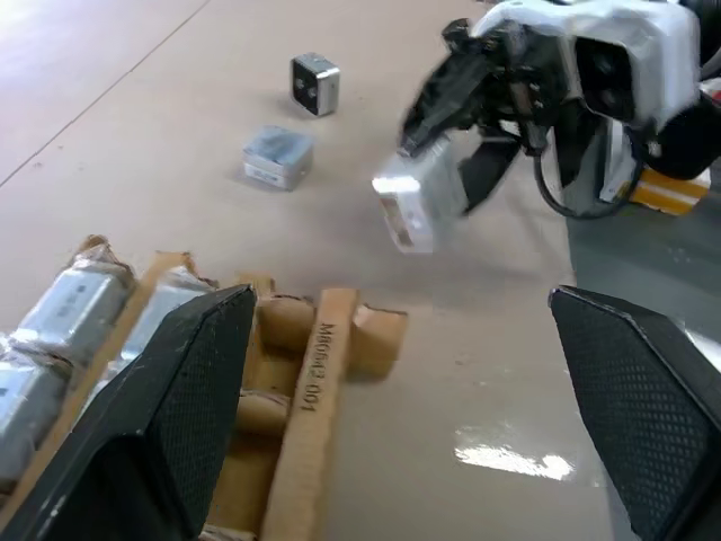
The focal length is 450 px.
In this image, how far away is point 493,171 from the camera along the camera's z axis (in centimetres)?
25.1

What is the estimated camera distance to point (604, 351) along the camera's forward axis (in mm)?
80

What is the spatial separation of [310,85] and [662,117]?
0.824 ft

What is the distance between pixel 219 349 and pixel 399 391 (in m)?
0.16

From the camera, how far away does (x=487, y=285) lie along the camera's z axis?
275mm

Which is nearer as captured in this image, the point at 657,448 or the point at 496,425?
the point at 657,448

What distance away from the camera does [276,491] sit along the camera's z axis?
15.6 cm

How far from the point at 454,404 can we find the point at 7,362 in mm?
195

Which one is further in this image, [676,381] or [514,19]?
[514,19]

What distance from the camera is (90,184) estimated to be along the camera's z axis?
0.978 feet

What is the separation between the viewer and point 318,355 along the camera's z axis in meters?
0.19

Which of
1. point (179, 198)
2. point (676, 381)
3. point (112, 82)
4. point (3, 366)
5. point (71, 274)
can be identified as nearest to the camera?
point (676, 381)

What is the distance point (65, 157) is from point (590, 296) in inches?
13.86

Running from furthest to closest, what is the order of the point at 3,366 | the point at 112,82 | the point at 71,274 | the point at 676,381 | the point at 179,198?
the point at 112,82, the point at 179,198, the point at 71,274, the point at 3,366, the point at 676,381

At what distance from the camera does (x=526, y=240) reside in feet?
1.00

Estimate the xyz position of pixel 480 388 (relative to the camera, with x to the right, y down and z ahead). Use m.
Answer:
(0.063, 0.061, 0.230)

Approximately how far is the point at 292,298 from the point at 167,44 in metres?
0.36

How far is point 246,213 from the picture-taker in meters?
0.29

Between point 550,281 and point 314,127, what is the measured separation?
21.6 cm

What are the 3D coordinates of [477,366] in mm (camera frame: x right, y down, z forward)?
(63, 52, 238)

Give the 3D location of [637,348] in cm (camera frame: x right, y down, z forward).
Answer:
(4.4, 1.3, 7.0)

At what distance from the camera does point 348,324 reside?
20.3 centimetres

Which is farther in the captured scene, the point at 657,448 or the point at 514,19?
the point at 514,19
